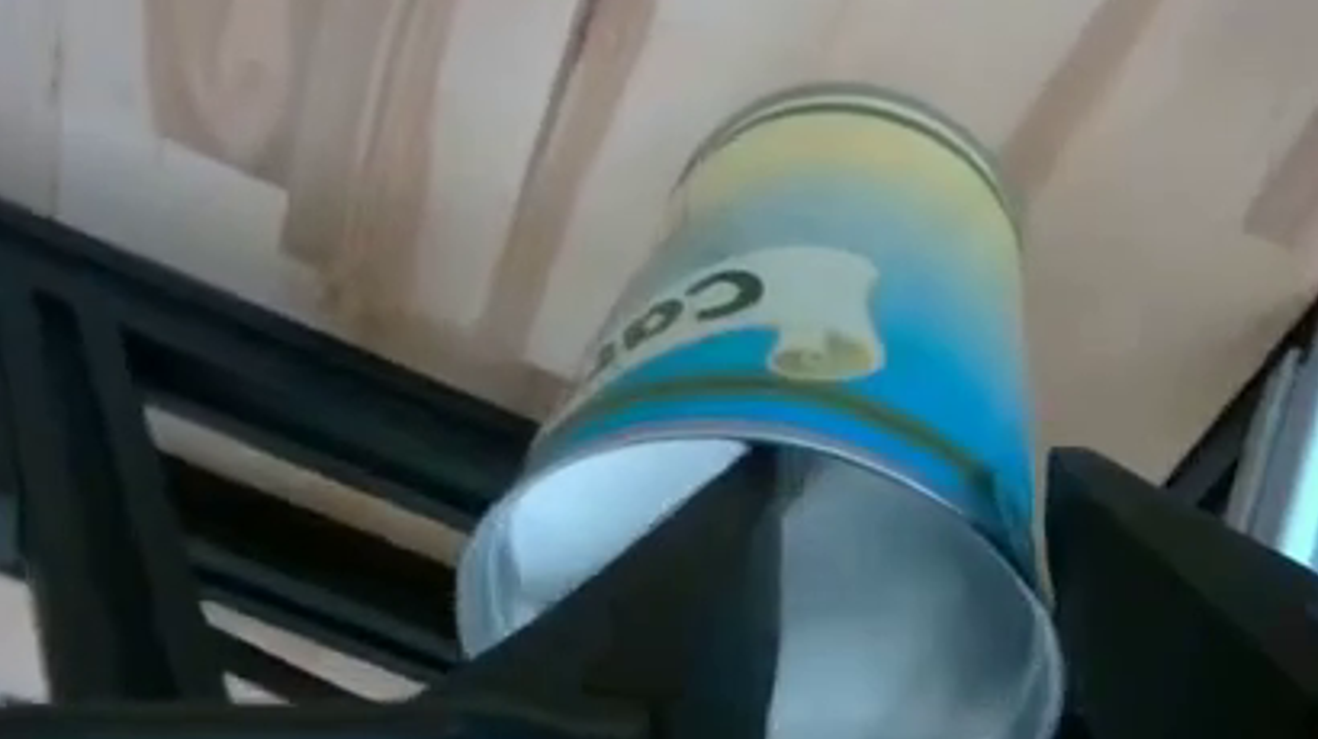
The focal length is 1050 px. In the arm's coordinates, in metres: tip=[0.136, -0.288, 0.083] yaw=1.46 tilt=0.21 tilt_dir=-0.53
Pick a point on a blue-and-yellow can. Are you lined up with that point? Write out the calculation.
Blue-and-yellow can: at (821, 371)
Where the gripper would land: (910, 484)
Error right in the image ≈ -0.011 m
Error up in the image ≈ 0.007 m
Image right, in the arm's axes = (cos(yaw), sin(yaw)) = (cos(1.46), sin(1.46)) = (0.111, 0.994)
Image up, in the arm's axes = (-sin(yaw), cos(yaw)) = (-0.994, 0.111)
Move = error right × image right + error up × image up = -0.011 × (0.111, 0.994) + 0.007 × (-0.994, 0.111) = (-0.008, -0.010) m
Target = tip + move = (0.136, -0.288) + (-0.008, -0.010) = (0.128, -0.298) m
Length of the move = √((-0.008)² + (-0.010)²) = 0.013 m
Lined up (within 0.02 m)? 0.013 < 0.02, so yes
